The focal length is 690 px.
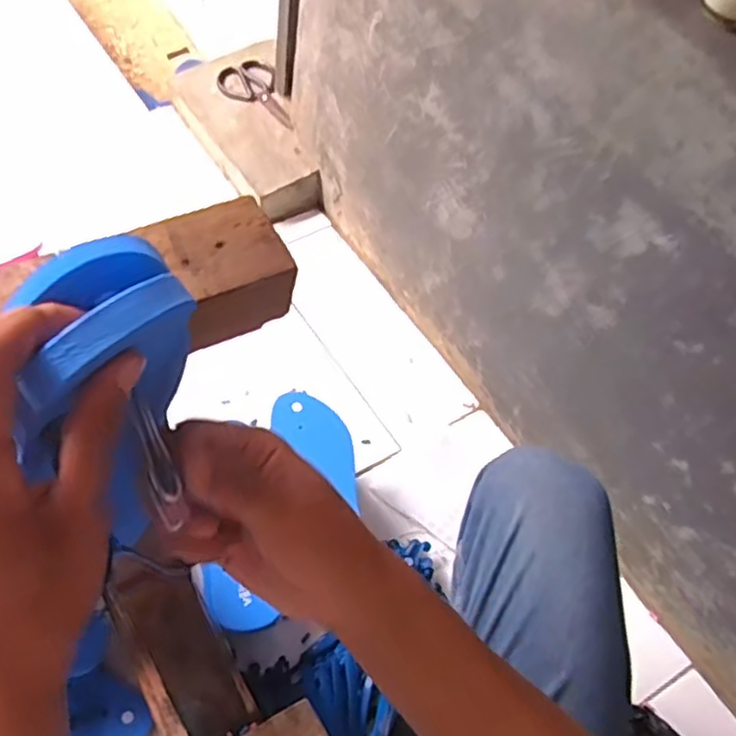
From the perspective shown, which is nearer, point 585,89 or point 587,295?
point 585,89

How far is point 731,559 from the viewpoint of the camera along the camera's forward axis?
720 mm

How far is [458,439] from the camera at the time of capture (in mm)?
925

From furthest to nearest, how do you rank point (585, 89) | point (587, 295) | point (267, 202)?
point (267, 202) > point (587, 295) > point (585, 89)

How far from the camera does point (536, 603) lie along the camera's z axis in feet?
1.66

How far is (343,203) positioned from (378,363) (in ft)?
0.89

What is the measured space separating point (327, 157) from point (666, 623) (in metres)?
0.78

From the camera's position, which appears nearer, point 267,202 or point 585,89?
point 585,89

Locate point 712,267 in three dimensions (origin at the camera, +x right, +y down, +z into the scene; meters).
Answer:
(0.282, -0.081, 0.621)

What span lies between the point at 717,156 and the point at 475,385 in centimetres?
45.4

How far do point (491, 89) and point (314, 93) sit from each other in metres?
0.37

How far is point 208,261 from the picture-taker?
0.33 metres

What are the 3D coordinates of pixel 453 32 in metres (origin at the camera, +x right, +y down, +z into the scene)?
(0.085, -0.351, 0.771)

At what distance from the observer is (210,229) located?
33.7 centimetres

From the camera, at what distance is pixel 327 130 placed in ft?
3.43

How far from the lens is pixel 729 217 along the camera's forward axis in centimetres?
59.4

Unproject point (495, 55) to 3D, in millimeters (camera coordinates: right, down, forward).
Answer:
(123, -309, 734)

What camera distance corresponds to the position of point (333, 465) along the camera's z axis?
2.546ft

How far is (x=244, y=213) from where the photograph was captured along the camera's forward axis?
13.56 inches

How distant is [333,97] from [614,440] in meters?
0.60

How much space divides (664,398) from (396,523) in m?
0.33

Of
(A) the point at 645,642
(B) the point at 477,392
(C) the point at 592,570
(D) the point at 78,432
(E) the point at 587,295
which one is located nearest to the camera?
(D) the point at 78,432

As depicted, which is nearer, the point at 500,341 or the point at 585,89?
the point at 585,89
